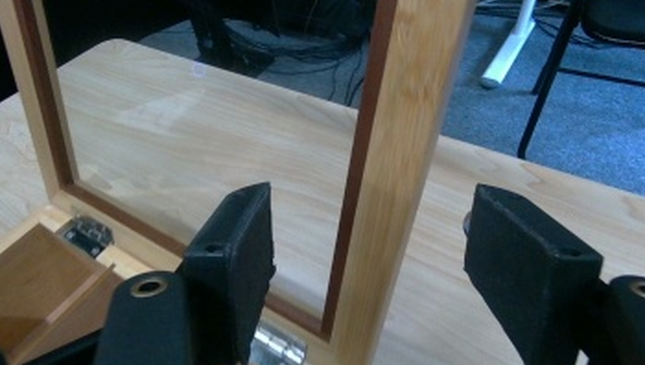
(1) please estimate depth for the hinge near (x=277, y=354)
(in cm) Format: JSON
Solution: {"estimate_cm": 18.2}
